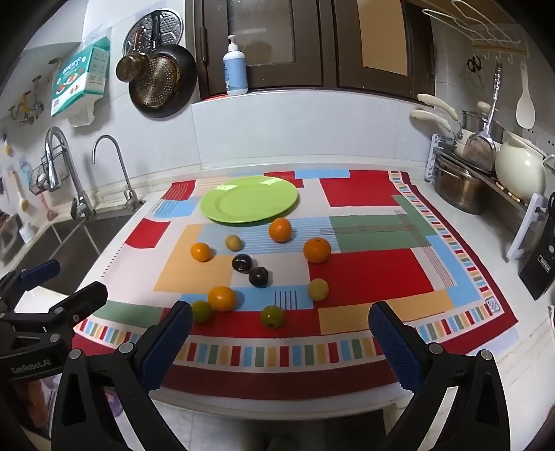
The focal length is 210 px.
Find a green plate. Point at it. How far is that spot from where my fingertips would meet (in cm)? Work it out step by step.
Where the fingertips would meet: at (282, 297), depth ≈ 12.9 cm
Green plate: at (222, 204), depth ≈ 47.1 cm
Forward = object depth - fingertip depth = 47.1 - 12.9 = 34.2 cm
Right of the fingertips ≈ -13.4 cm
Down from the fingertips ≈ -11.4 cm
Distance = √(forward² + right² + down²) = √(34.2² + (-13.4)² + (-11.4)²) = 38.5 cm
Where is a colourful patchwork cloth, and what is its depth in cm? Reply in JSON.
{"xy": [368, 271], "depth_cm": 29.7}
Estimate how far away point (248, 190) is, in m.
0.518
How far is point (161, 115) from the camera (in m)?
0.463
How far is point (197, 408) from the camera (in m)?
0.154
